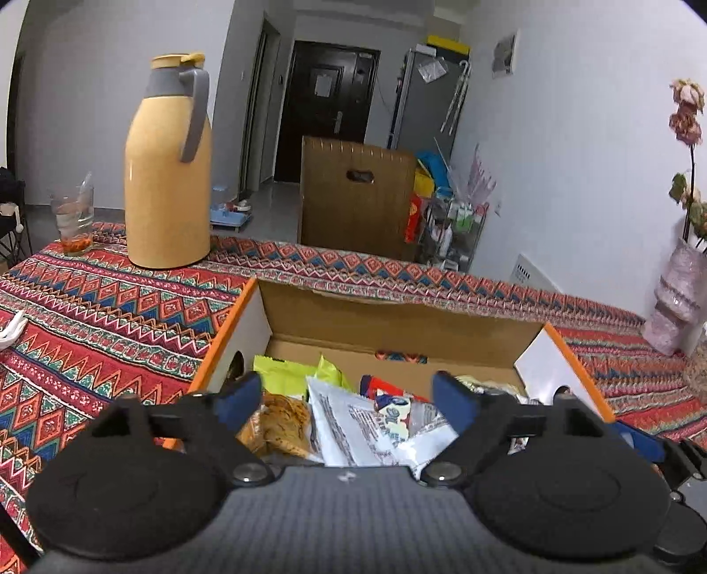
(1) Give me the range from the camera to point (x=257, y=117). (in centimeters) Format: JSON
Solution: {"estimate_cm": 333.0}
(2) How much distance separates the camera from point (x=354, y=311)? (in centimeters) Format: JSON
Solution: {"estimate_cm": 32.5}
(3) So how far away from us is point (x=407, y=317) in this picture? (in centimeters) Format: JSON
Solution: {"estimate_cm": 32.8}
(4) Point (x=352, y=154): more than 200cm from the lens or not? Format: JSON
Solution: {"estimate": false}
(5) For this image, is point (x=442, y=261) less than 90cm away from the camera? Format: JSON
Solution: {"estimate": false}
